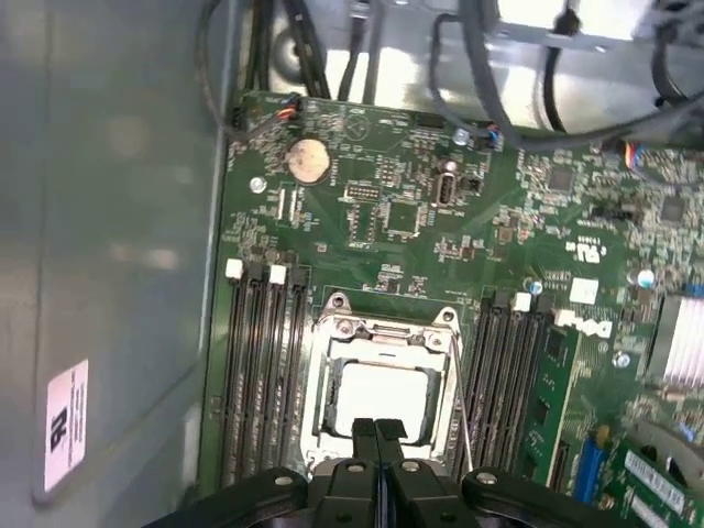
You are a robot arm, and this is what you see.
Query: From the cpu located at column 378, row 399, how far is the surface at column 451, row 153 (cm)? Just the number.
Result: 12.8
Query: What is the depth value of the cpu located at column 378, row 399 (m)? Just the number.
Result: 0.220
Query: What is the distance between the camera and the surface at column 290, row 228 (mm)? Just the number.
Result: 218
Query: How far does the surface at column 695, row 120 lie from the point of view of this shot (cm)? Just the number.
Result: 21.8
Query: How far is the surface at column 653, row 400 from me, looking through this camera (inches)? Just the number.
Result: 9.0
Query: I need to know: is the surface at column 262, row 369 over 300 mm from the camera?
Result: No
